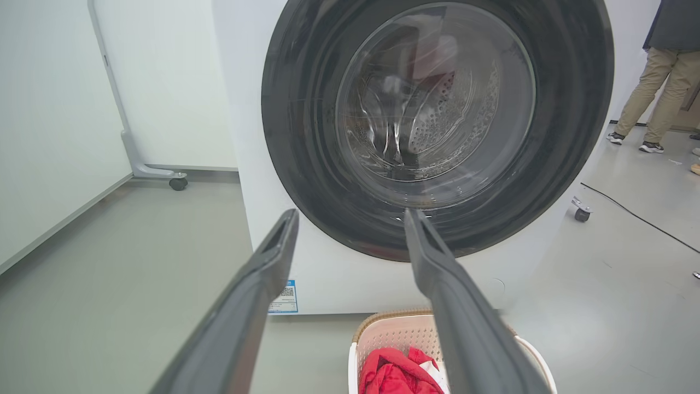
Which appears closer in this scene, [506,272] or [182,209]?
[506,272]

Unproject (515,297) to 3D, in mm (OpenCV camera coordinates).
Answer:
(390, 209, 620)

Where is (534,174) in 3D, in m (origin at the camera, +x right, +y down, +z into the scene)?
(0.293, -0.055, 0.420)

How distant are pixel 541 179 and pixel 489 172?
78 millimetres

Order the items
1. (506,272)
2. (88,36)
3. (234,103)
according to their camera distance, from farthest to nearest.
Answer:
(88,36) > (506,272) > (234,103)

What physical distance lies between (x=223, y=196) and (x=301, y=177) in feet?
2.498

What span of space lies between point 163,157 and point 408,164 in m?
1.074

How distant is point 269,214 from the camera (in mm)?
458

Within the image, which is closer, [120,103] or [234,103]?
[234,103]

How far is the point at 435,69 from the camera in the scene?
379mm

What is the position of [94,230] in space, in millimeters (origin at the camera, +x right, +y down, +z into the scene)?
(-810, 66, 814)

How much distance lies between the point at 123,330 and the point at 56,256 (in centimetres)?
39.5

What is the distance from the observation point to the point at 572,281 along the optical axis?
0.764 metres

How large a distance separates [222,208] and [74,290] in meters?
0.451

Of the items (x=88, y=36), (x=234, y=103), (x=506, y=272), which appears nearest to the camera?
(x=234, y=103)

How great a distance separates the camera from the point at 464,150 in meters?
0.451

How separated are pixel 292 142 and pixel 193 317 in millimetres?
488

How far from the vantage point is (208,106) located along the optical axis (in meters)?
0.975

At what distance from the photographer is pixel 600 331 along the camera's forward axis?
62.7 cm

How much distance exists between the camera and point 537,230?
0.506m

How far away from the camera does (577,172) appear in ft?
1.366

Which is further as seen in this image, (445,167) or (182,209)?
(182,209)

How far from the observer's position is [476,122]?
1.408ft
